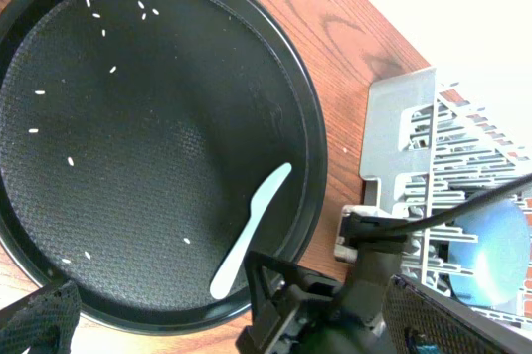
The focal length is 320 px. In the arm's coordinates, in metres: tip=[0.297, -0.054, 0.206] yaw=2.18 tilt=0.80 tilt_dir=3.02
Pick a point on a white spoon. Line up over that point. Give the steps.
White spoon: pixel (266, 192)
Spot straight below the gripper: (86, 240)
Offset right in the picture ≈ 0.190 m
Offset up in the picture ≈ 0.049 m
Picture right, in the arm's axes = (cos(yaw), sin(yaw)) = (cos(2.18), sin(2.18)) = (-0.572, 0.820)
Picture up, in the arm's axes = (-sin(yaw), cos(yaw)) = (-0.820, -0.572)
Move = offset right * picture right + offset up * picture up = 0.190 * (-0.572, 0.820) + 0.049 * (-0.820, -0.572) = (-0.149, 0.128) m
Target = tip + move = (0.297, -0.054) + (-0.149, 0.128) = (0.148, 0.074) m
Length of the move = sqrt((-0.149)^2 + 0.128^2) = 0.196 m
Already lined up (within 0.02 m)? 0.196 >= 0.02, so no
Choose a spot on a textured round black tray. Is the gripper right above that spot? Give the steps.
Textured round black tray: pixel (177, 125)
Spot straight below the gripper: (86, 240)
Offset right in the picture ≈ 0.077 m
Offset up in the picture ≈ 0.109 m
Picture right, in the arm's axes = (cos(yaw), sin(yaw)) = (cos(2.18), sin(2.18)) = (-0.572, 0.820)
Picture up, in the arm's axes = (-sin(yaw), cos(yaw)) = (-0.820, -0.572)
Move = offset right * picture right + offset up * picture up = 0.077 * (-0.572, 0.820) + 0.109 * (-0.820, -0.572) = (-0.133, 0.001) m
Target = tip + move = (0.297, -0.054) + (-0.133, 0.001) = (0.164, -0.053) m
Length of the move = sqrt((-0.133)^2 + 0.001^2) = 0.133 m
Lined up (within 0.02 m)? 0.133 >= 0.02, so no
